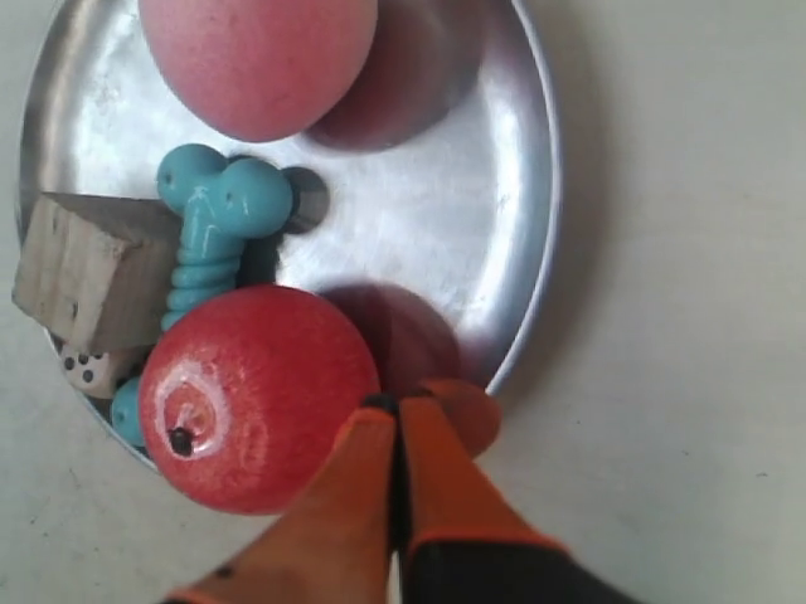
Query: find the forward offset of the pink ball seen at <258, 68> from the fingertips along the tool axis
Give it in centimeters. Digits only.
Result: 10.3
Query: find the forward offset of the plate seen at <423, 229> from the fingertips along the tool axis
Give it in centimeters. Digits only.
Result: 12.5
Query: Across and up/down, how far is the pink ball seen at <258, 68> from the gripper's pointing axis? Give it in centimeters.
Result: left: 4.3 and up: 6.4
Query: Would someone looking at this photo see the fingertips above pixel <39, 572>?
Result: yes
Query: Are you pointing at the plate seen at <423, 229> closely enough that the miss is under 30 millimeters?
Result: yes
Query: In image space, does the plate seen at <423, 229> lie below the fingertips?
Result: no
